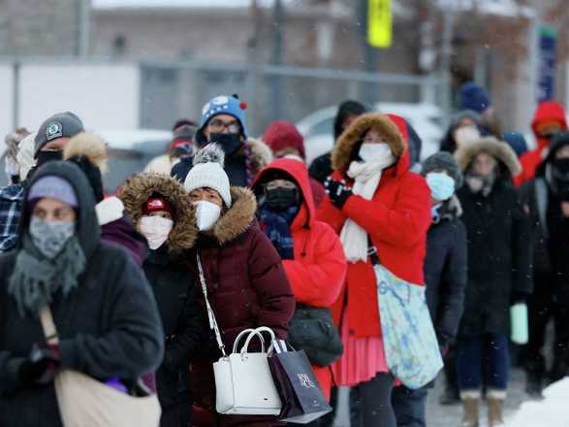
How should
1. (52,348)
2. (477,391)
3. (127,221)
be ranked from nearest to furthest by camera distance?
1. (52,348)
2. (127,221)
3. (477,391)

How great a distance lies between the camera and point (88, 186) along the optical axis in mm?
11254

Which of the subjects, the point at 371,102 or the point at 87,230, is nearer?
the point at 87,230

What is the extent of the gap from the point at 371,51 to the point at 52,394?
4652cm

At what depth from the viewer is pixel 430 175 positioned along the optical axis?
20087mm

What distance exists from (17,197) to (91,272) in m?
4.38

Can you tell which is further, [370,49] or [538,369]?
[370,49]

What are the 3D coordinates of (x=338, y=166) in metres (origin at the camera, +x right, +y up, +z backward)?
(0.30, 0.26, -18.59)

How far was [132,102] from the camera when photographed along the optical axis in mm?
37940

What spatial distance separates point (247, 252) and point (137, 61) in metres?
22.9

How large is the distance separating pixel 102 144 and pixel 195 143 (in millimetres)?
5218

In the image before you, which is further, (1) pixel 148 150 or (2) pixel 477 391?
(1) pixel 148 150

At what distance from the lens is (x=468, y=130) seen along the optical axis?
2621cm

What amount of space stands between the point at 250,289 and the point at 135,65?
22.9 m

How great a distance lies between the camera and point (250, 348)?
1497 centimetres

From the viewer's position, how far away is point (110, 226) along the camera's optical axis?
13.6 m

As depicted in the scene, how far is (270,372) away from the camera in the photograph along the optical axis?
1453 cm

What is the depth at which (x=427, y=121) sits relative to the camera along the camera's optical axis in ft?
209

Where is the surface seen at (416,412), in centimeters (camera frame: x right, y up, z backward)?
(74, -112, -1879)

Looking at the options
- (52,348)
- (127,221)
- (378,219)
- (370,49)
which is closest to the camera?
(52,348)

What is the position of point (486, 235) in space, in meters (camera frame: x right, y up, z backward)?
(1.36, -0.15, -22.65)

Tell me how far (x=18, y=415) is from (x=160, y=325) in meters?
0.57

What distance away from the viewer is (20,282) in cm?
1093
